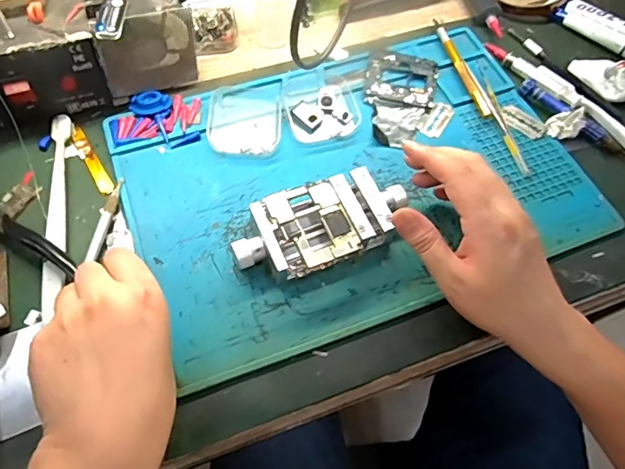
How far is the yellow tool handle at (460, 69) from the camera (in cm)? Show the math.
Opposite edges: (435, 21), (490, 117)
Real size: about 10.8 cm
Apparent size = sqrt((490 - 435)^2 + (117 - 21)^2) = 111 px
Focal length: about 490 px
Depth = focal length * real size / apparent size = 490 * 10.8 / 111 = 47.7 cm
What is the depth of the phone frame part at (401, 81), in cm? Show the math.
Opposite edges: (364, 83), (436, 83)
Real size: about 6.9 cm
Apparent size = 436 - 364 = 72 px
Depth = focal length * real size / apparent size = 490 * 6.9 / 72 = 47.0 cm
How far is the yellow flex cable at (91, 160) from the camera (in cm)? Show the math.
Opposite edges: (72, 129), (111, 194)
Real size: about 6.5 cm
Apparent size = sqrt((111 - 72)^2 + (194 - 129)^2) = 76 px
Depth = focal length * real size / apparent size = 490 * 6.5 / 76 = 41.9 cm
